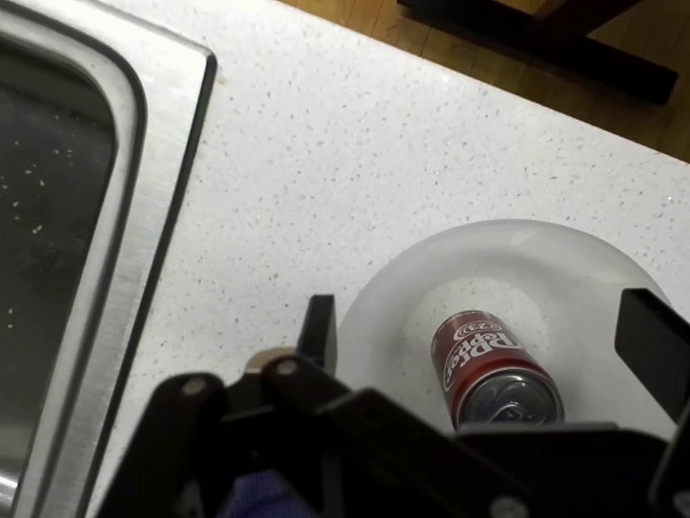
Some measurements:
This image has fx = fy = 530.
- For pixel (405, 190) and pixel (555, 416), which is farther from the camera?
A. pixel (555, 416)
B. pixel (405, 190)
- B
- For pixel (47, 139) and the can at (477, 353), which is farther from the camera?
A. pixel (47, 139)
B. the can at (477, 353)
- A
- For pixel (571, 285) and pixel (661, 106), which is farther from the camera?
A. pixel (661, 106)
B. pixel (571, 285)
- A
- What's the z-distance of pixel (238, 347) from the camera?
A. 37 cm
B. 76 cm
- A
- Work out how far pixel (440, 403) is from the camera's viewpoint.
A. 37 cm
B. 66 cm
- A
